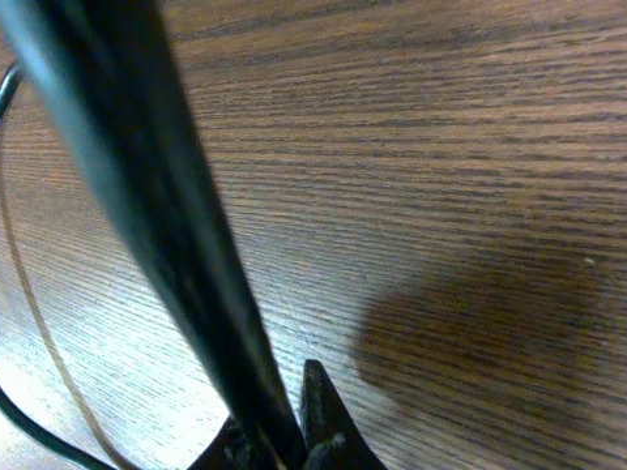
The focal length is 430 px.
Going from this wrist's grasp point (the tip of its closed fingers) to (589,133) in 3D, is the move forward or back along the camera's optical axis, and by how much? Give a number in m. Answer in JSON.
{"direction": "back", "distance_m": 0.022}

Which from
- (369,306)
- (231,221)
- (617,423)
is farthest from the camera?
(231,221)

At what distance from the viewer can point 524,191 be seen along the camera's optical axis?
0.079 metres

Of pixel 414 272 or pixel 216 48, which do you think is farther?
pixel 216 48

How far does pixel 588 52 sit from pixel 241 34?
0.080 meters

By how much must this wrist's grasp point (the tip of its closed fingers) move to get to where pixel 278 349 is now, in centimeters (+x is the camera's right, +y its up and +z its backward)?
(-0.4, 0.3, -2.1)

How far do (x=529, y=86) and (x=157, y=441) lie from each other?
0.160m

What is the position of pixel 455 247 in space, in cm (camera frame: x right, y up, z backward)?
(2.9, -0.3, -8.7)

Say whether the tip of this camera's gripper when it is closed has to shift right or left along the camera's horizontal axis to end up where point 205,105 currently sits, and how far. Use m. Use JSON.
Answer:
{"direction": "left", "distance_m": 0.026}

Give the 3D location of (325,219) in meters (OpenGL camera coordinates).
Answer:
(0.003, 0.004, -0.103)

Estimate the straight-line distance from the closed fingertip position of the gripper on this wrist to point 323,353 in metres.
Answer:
0.016

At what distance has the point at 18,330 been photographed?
0.213 m

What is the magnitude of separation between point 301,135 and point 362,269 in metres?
0.036

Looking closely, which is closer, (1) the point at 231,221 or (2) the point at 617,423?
(2) the point at 617,423

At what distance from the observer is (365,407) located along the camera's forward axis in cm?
10.3

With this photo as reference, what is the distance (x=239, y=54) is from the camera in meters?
0.113

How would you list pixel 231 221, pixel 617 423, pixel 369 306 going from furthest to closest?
pixel 231 221
pixel 369 306
pixel 617 423

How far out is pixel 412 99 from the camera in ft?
0.292

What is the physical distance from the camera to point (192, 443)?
141mm

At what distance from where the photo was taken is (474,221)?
85 mm

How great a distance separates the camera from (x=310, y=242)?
0.106 meters

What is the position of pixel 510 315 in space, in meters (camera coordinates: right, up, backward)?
(0.038, -0.015, -0.083)

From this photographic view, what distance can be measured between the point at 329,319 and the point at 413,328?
0.021m

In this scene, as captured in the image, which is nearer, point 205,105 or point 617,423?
point 617,423

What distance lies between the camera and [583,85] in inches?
2.87

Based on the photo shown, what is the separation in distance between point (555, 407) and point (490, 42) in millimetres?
69
